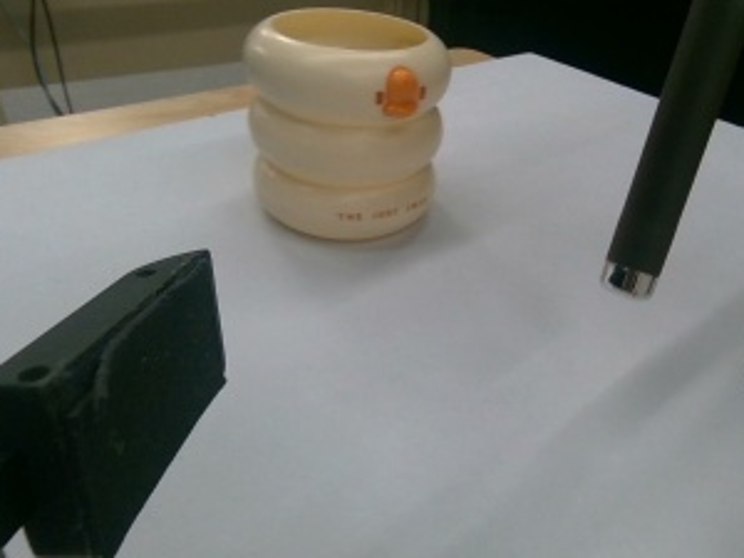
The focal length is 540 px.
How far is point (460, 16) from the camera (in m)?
1.379
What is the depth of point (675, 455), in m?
0.203
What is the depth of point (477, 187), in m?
0.360
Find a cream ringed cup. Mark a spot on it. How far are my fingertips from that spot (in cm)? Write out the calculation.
Where the fingertips would meet: at (477, 270), depth ≈ 11.2 cm
Cream ringed cup: at (348, 125), depth ≈ 24.9 cm
Ahead = object depth - fingertip depth = 24.9 - 11.2 = 13.7 cm
Right of the fingertips ≈ -4.7 cm
Down from the fingertips ≈ -6.5 cm
Straight-line distance = √(ahead² + right² + down²) = √(13.7² + (-4.7)² + (-6.5)²) = 15.9 cm
